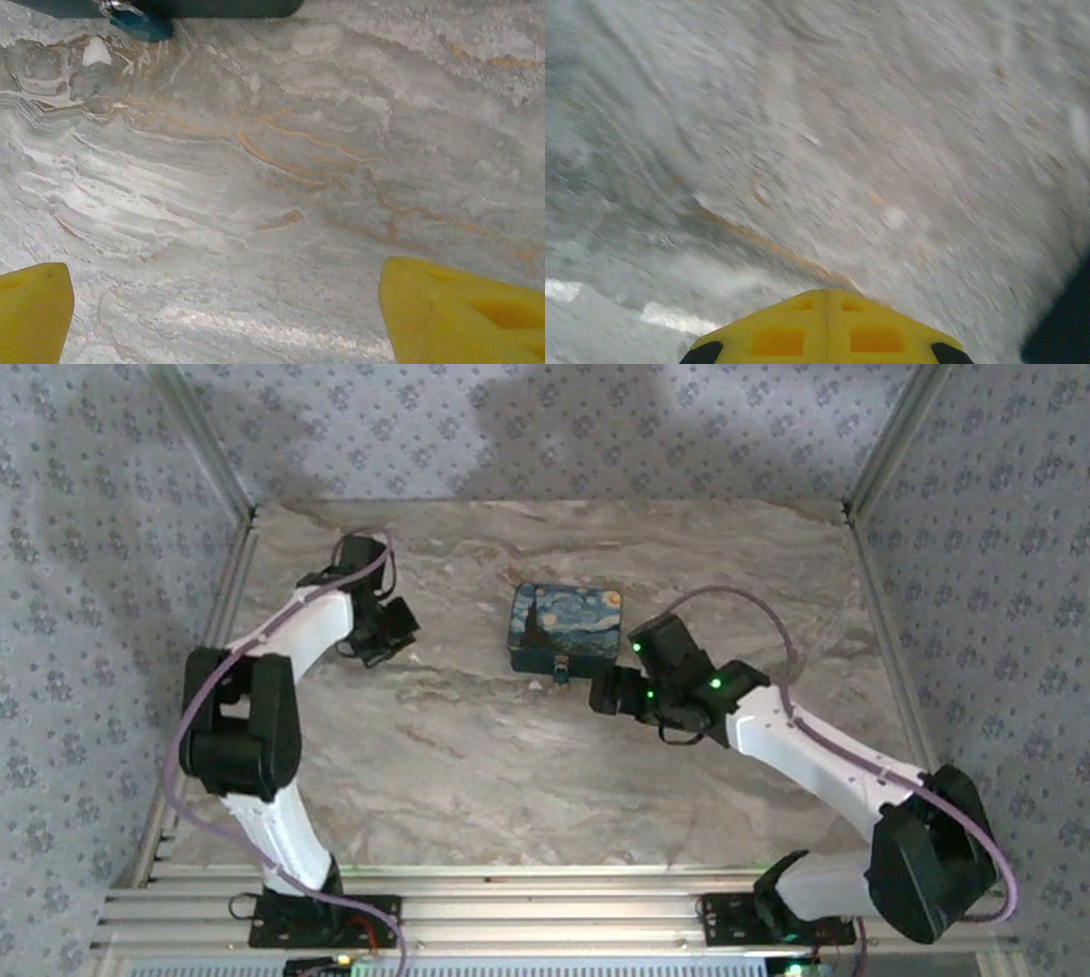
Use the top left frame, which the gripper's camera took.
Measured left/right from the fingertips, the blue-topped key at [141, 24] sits 4.2 cm to the left.
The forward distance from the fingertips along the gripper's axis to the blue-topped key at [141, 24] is 13.9 cm.
